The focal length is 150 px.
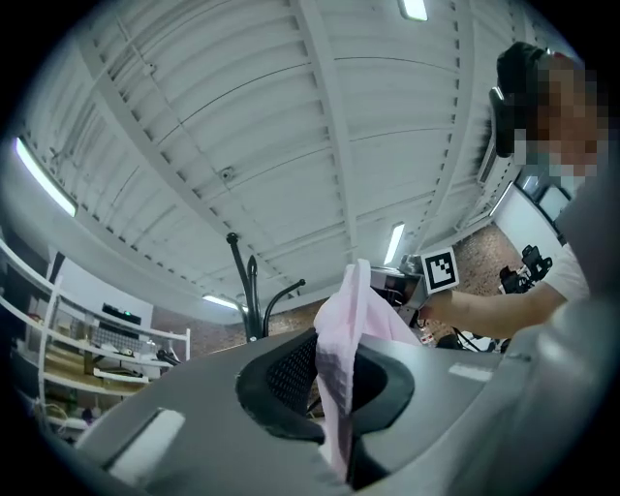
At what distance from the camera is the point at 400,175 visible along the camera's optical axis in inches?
63.08

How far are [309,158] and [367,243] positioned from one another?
6.265ft

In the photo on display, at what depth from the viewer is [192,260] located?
6.004 ft

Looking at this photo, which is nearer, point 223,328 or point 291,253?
point 291,253

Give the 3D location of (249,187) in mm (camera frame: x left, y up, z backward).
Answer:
(627, 609, -1304)

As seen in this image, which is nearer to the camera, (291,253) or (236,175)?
(236,175)

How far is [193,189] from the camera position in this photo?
1.13 metres

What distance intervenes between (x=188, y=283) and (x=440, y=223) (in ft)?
17.31

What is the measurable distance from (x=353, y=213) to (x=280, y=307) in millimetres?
2761

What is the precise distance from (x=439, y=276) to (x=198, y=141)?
1.59m

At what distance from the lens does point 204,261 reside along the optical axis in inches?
75.62

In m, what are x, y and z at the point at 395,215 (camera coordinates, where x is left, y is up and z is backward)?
(-1.351, 0.562, -2.199)

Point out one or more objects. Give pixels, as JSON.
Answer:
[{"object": "cloth", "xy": [339, 368]}]

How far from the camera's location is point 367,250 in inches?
111.65

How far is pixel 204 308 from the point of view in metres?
2.81

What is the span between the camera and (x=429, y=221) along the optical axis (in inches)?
92.50

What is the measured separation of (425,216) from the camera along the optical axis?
2415 mm

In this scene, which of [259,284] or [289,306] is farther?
[289,306]
